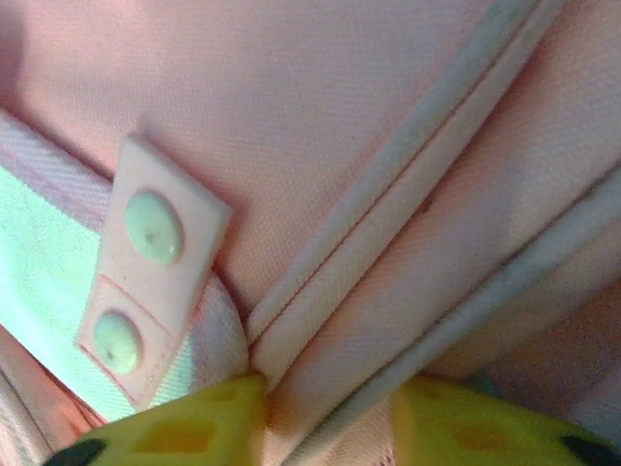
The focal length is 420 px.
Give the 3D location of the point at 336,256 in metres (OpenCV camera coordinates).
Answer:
(0.005, 0.004, 0.074)

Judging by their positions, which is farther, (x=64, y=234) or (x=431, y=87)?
(x=64, y=234)

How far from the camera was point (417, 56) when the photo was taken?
66mm

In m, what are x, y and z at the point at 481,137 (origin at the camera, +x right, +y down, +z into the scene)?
(0.026, -0.015, 0.064)

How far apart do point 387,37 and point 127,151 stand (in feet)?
0.21

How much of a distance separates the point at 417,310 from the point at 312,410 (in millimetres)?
31

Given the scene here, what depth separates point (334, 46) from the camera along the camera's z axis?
2.84 inches

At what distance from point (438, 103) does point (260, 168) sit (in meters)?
0.04

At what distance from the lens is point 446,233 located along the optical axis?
0.07 meters

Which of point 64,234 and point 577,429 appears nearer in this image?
point 577,429

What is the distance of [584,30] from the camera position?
0.06m

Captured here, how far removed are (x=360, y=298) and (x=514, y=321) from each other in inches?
1.03

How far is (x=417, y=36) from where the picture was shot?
6.6cm

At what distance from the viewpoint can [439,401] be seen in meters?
0.07

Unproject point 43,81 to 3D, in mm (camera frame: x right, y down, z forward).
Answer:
(-74, -42, 119)

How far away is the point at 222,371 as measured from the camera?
89 mm

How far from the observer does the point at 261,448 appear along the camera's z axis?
0.229 feet

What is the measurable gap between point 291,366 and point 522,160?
5.7 centimetres

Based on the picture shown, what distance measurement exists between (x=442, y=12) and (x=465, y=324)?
49 millimetres

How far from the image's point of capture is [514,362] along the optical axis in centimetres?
7.6
